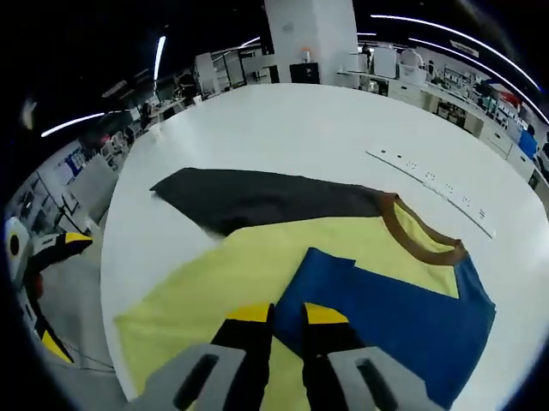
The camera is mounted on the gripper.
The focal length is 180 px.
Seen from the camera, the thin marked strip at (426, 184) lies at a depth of 232 millimeters.
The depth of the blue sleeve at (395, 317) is 128 millimeters.
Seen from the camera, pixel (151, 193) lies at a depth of 335 millimeters.
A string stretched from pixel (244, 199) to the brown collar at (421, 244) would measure 246 millimeters.
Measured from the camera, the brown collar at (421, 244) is 170 millimeters away.
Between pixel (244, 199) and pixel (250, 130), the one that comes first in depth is pixel (244, 199).
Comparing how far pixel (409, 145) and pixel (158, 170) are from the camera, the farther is pixel (158, 170).
